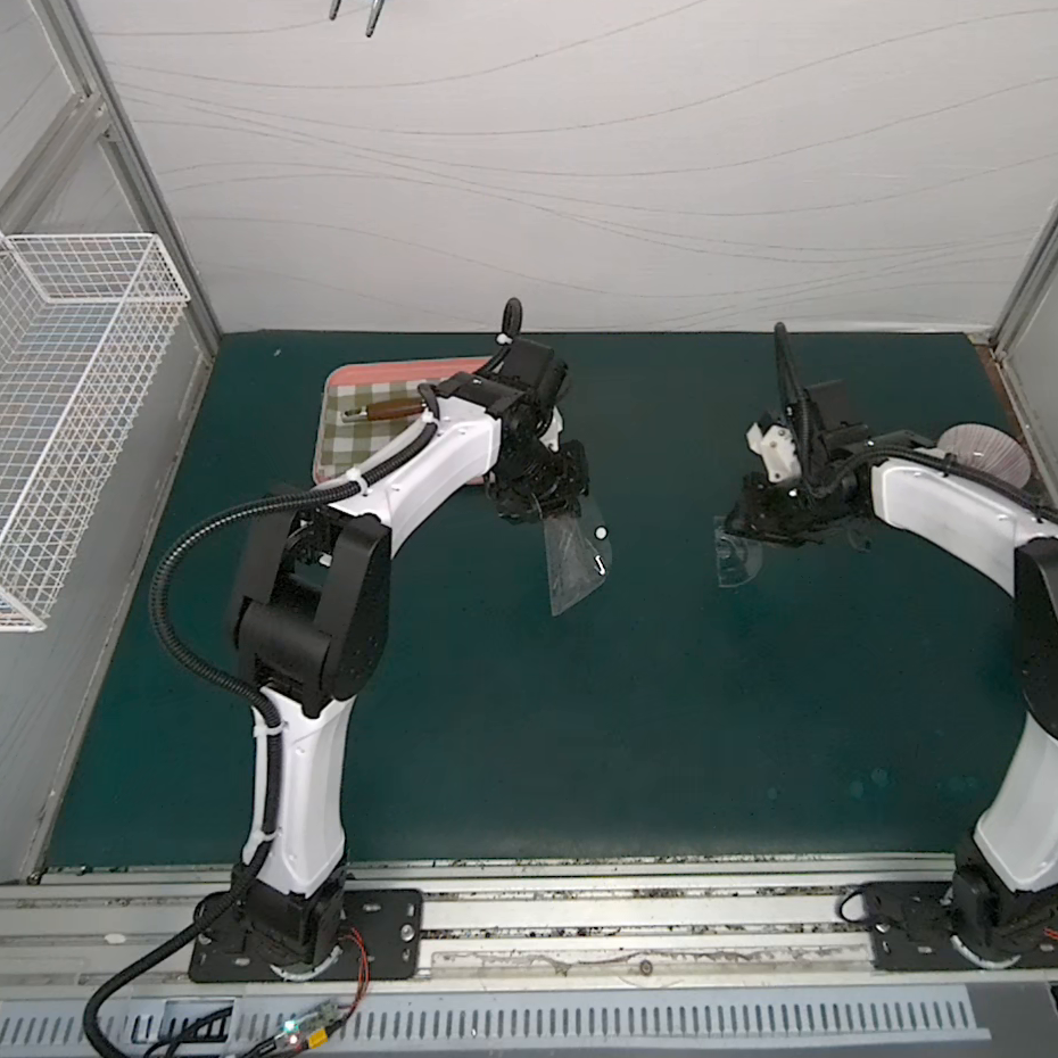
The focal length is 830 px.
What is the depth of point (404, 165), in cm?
106.0
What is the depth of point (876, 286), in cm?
121.0
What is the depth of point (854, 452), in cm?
71.9
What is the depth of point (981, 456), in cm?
107.5
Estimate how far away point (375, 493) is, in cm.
57.6
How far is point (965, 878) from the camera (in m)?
0.672
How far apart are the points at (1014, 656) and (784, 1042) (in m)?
0.419
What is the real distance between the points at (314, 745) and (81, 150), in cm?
69.4
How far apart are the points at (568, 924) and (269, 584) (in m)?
0.463
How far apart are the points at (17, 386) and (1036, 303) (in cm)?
124.8
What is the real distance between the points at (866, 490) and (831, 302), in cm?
57.5
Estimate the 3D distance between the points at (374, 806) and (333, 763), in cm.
24.7
